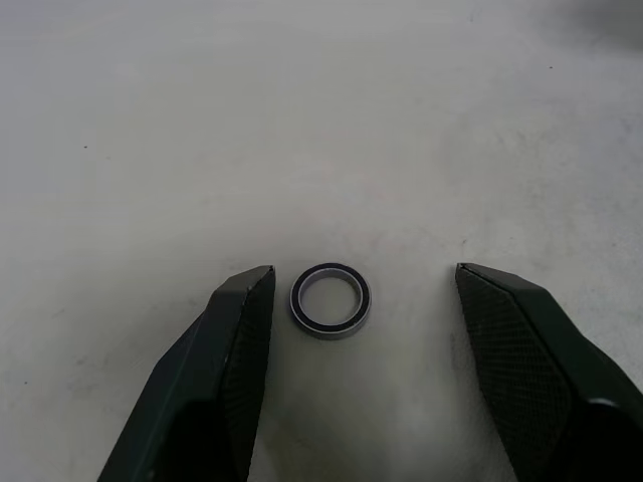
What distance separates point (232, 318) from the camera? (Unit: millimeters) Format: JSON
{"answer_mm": 70}

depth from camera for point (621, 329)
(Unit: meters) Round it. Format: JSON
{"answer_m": 0.10}

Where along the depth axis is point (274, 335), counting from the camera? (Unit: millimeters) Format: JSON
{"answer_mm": 97}

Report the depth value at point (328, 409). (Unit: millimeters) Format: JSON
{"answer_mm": 86}

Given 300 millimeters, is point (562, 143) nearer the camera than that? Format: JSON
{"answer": true}

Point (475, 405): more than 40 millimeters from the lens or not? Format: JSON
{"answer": true}

